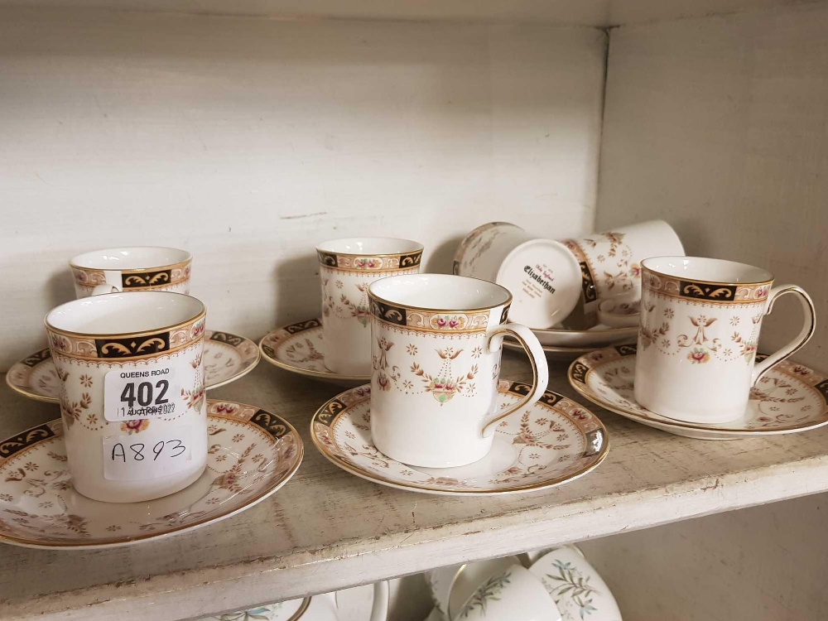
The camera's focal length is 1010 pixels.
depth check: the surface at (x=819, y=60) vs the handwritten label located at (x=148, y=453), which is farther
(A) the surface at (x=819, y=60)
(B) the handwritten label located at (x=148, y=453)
A
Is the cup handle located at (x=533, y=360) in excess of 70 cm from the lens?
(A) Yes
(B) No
B
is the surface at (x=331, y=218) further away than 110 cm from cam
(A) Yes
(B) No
B
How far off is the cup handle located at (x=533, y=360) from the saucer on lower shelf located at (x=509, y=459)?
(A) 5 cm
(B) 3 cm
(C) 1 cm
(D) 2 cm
A
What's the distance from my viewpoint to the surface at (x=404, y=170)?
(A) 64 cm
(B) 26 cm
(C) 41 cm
A
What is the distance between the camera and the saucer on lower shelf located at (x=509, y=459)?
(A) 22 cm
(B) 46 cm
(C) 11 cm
B
